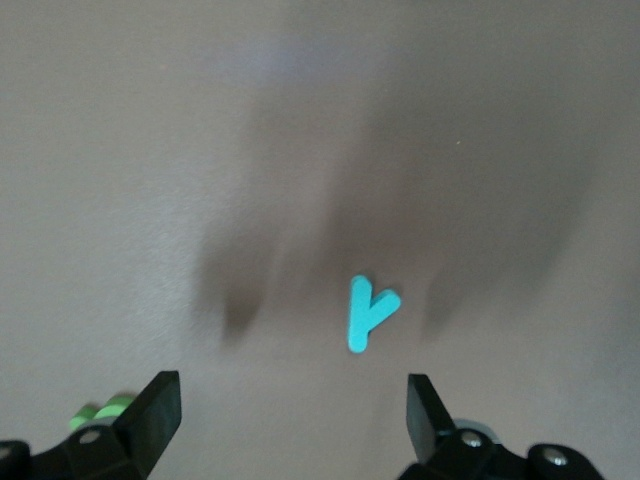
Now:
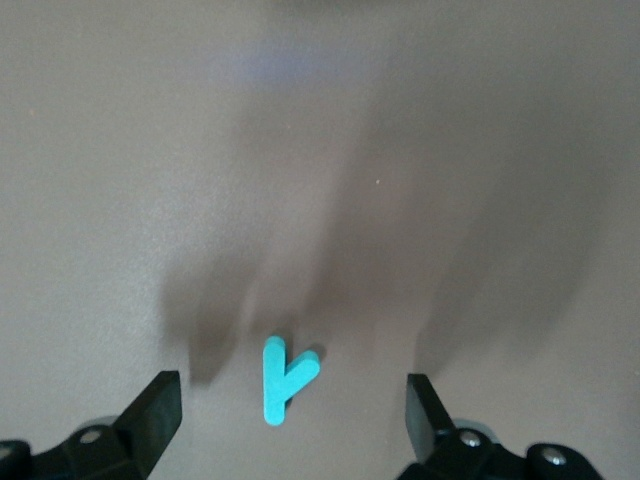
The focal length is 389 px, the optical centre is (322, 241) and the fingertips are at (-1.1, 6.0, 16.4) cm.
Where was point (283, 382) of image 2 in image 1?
[368, 314]
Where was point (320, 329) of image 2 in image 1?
[393, 271]
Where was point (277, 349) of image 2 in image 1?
[365, 285]
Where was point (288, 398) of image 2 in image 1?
[371, 328]
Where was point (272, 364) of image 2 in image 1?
[360, 298]
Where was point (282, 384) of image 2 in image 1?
[367, 316]
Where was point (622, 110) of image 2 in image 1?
out of view
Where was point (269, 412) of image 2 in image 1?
[354, 340]
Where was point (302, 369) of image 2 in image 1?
[385, 303]
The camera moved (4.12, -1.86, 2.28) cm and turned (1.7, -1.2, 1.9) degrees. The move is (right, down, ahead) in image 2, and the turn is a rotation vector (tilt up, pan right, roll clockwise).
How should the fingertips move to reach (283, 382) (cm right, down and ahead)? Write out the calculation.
In image 1: (368, 314)
Lens distortion: small
Without the rotation = (368, 314) rotated by (-1.7, 1.2, -1.9) degrees = (379, 325)
Shift in x = 379 − 283 = 96 px
Pixels from centre = 379 − 322 = 57 px
Depth = (focal length × move right − pixels from centre × move ahead) / shift = (389 × 4.12 − 57 × 2.28) / 96 = (1602.68 − 129.96) / 96 = 1472.72 / 96 = 15.3 cm
Right of the camera = (x − centre x) × depth / focal length = (283 − 322) × 15.3 / 389 = -1.5 cm
Down from the camera = (y − centre y) × depth / focal length = (382 − 241) × 15.3 / 389 = 5.5 cm
From the fingertips = (right, down, depth) − fingertips = (-1.5, 5.5, 15.3) − (-1.1, 6.0, 16.4) = (-0.4, -0.5, -1.1) cm
Is that point where the fingertips would close? yes
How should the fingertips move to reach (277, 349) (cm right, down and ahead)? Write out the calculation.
In image 1: (365, 285)
Lens distortion: small
Without the rotation = (365, 285) rotated by (-1.7, 1.2, -1.9) degrees = (375, 295)
Shift in x = 375 − 277 = 98 px
Pixels from centre = 375 − 322 = 53 px
Depth = (focal length × move right − pixels from centre × move ahead) / shift = (389 × 4.12 − 53 × 2.28) / 98 = (1602.68 − 120.84) / 98 = 1481.84 / 98 = 15.1 cm
Right of the camera = (x − centre x) × depth / focal length = (277 − 322) × 15.1 / 389 = -1.7 cm
Down from the camera = (y − centre y) × depth / focal length = (349 − 241) × 15.1 / 389 = 4.2 cm
From the fingertips = (right, down, depth) − fingertips = (-1.7, 4.2, 15.1) − (-1.1, 6.0, 16.4) = (-0.6, -1.8, -1.3) cm
Is that point where the fingertips would close? no
